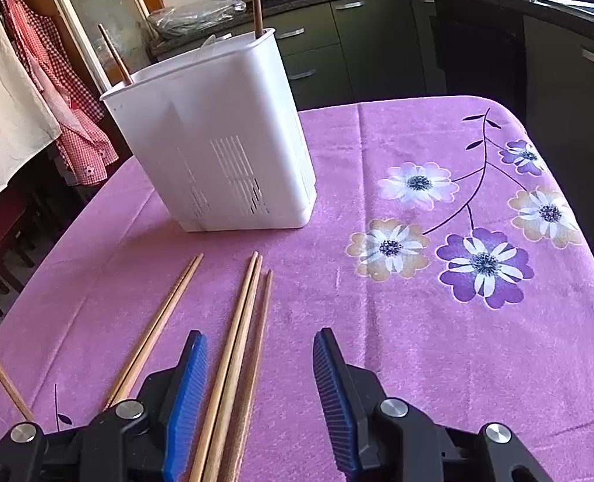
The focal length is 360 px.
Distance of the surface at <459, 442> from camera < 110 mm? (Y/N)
Y
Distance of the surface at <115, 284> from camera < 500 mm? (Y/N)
Y
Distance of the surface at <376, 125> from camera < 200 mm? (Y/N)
N
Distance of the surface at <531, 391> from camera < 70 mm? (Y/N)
N
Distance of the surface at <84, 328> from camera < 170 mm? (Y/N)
N
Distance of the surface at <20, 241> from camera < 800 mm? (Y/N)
N
